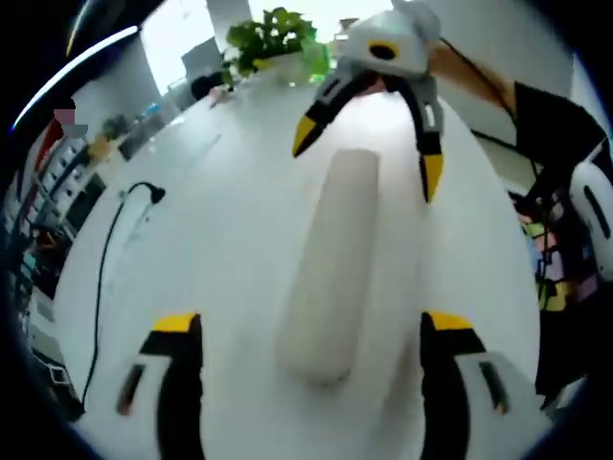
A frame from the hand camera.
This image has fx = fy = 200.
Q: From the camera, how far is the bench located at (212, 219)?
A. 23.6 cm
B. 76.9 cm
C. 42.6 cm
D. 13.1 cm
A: A. 23.6 cm
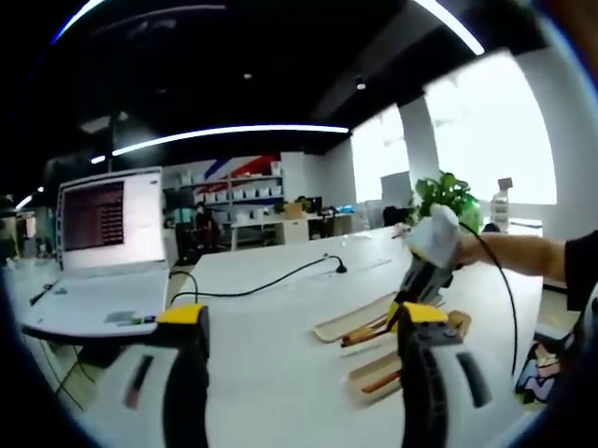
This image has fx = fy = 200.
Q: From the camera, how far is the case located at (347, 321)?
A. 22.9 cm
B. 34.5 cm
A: B. 34.5 cm
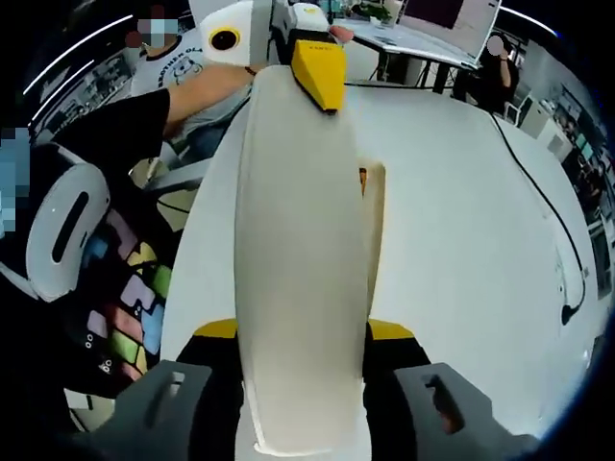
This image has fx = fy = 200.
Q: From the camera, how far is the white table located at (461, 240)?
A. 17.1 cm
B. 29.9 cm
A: A. 17.1 cm
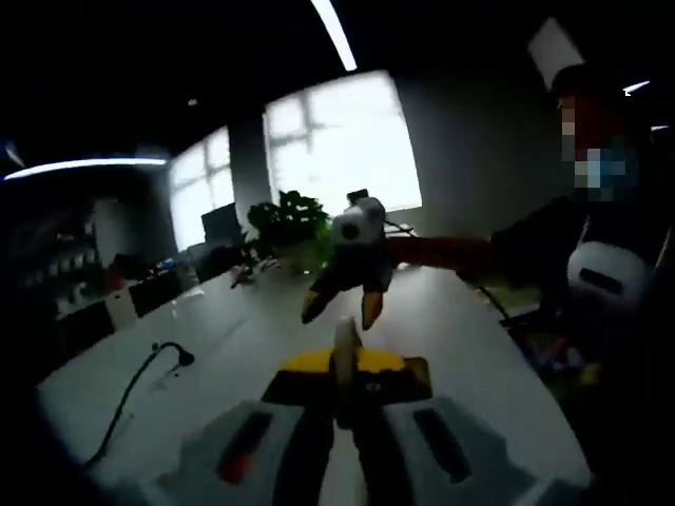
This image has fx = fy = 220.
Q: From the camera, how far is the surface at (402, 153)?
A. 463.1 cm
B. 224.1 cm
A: B. 224.1 cm
